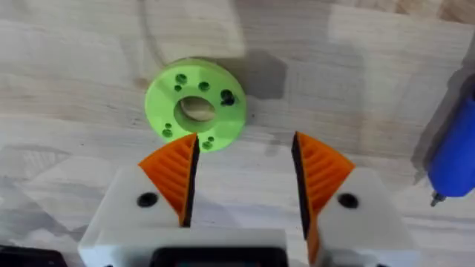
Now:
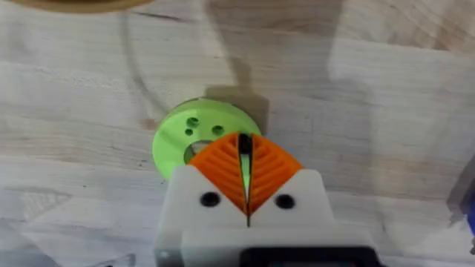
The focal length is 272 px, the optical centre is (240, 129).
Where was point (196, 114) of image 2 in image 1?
[184, 71]
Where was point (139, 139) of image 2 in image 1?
[132, 97]
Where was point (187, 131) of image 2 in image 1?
[176, 87]
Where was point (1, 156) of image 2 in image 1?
[4, 115]
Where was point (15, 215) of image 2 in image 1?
[17, 173]
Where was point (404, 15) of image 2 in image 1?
out of view
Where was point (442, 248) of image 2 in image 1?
[409, 204]
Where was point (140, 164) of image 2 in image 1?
[134, 122]
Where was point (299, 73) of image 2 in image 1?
[277, 35]
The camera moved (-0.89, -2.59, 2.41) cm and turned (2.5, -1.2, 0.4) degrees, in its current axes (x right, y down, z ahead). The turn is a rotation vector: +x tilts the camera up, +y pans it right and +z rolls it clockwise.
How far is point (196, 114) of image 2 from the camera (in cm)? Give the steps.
Same point in image 1: (184, 71)
Lens distortion: small
With the camera's turn undone = (184, 71) rotated by (-2.5, 1.2, -0.4) degrees = (190, 84)
Shift in y = 84 − 114 = -30 px
Pixels from centre = 84 − 129 = -45 px
Depth = (focal length × move down − pixels from centre × move ahead) / shift = (272 × (-2.59) − (-45) × 2.41) / (-30) = (-704.48 − (-108.45)) / (-30) = -596.03 / (-30) = 19.9 cm
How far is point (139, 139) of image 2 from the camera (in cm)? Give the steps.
Same point in image 1: (132, 97)
Lens distortion: small
With the camera's turn undone = (132, 97) rotated by (-2.5, 1.2, -0.4) degrees = (139, 110)
Shift in y = 110 − 139 = -29 px
Pixels from centre = 110 − 129 = -19 px
Depth = (focal length × move down − pixels from centre × move ahead) / shift = (272 × (-2.59) − (-19) × 2.41) / (-29) = (-704.48 − (-45.79)) / (-29) = -658.69 / (-29) = 22.7 cm
